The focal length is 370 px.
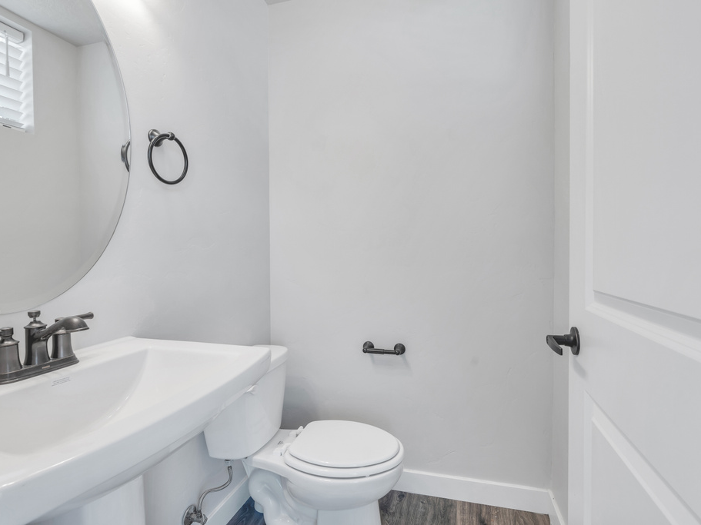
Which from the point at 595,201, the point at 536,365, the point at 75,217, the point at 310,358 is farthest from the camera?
the point at 310,358

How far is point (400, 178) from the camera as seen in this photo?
172 cm

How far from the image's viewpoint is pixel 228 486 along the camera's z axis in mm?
1544

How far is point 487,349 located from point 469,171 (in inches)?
31.5

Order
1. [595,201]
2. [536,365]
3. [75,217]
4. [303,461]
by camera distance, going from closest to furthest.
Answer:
[595,201], [75,217], [303,461], [536,365]

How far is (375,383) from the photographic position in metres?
1.77

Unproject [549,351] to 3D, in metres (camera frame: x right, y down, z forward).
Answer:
(0.85, 0.38, 1.55)

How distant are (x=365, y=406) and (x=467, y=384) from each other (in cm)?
49

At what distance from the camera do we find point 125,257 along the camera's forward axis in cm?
114

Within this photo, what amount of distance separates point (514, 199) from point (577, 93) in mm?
890

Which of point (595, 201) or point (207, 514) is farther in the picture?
point (207, 514)

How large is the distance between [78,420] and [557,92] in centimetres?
188

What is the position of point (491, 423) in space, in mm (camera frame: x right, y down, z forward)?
(632, 722, 1629)

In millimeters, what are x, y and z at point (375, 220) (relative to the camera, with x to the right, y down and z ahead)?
(124, -202, 1758)

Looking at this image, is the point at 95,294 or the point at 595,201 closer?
the point at 595,201

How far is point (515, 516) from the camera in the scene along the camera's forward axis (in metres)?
1.56

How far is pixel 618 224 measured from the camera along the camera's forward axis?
0.56 meters

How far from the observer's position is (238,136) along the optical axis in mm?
1668

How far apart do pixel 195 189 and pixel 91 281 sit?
52 cm

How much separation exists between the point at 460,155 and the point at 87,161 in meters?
1.37

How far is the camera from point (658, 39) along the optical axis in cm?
44

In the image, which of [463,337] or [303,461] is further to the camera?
[463,337]

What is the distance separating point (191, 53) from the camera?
4.58ft
